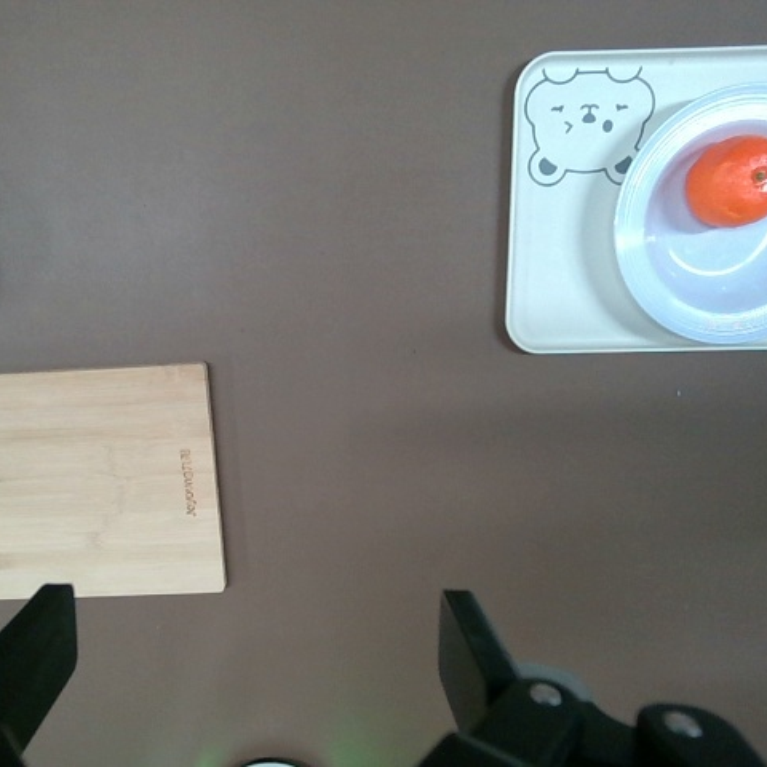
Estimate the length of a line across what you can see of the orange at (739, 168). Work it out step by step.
True span ≈ 7.2 cm
Opposite edges: (739, 136), (739, 224)
Apparent span = 224 − 136 = 88 px
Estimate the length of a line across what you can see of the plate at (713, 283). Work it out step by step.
True span ≈ 22.2 cm
Opposite edges: (708, 95), (708, 342)
Apparent span = 342 − 95 = 247 px
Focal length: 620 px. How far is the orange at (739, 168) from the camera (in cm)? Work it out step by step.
Distance = focal length × true span ÷ apparent span = 620 × 7.2 ÷ 88 = 50.7 cm
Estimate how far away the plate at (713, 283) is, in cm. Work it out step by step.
Distance = focal length × true span ÷ apparent span = 620 × 22.2 ÷ 247 = 55.7 cm
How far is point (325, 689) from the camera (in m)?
0.675
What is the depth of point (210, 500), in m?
0.621
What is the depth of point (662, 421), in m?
0.606
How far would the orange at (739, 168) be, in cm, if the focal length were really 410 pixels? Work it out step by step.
Distance = focal length × true span ÷ apparent span = 410 × 7.2 ÷ 88 = 33.5 cm
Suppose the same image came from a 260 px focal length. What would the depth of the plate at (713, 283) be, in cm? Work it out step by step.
Distance = focal length × true span ÷ apparent span = 260 × 22.2 ÷ 247 = 23.4 cm
